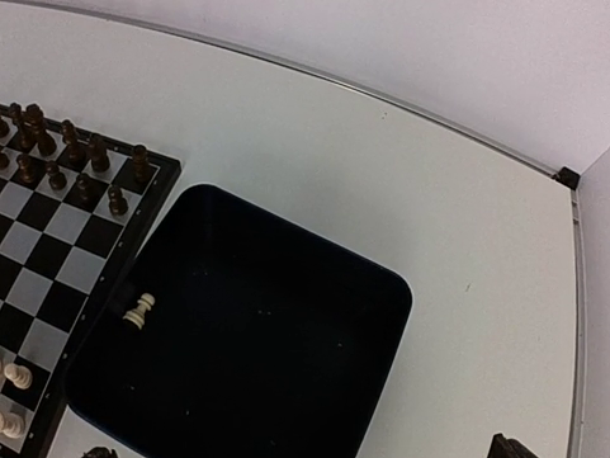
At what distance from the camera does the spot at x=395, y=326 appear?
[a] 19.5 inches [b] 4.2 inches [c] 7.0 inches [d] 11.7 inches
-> d
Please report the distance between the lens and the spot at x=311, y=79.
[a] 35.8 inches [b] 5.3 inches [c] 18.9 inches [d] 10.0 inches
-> c
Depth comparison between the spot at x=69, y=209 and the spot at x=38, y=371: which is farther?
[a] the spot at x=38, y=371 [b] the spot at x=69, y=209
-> b
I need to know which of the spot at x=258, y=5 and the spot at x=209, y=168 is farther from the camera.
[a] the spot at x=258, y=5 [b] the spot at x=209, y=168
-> a
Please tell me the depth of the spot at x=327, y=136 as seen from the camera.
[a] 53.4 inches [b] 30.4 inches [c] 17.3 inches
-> c
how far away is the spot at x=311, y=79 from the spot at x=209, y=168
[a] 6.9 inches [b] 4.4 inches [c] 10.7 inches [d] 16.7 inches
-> a
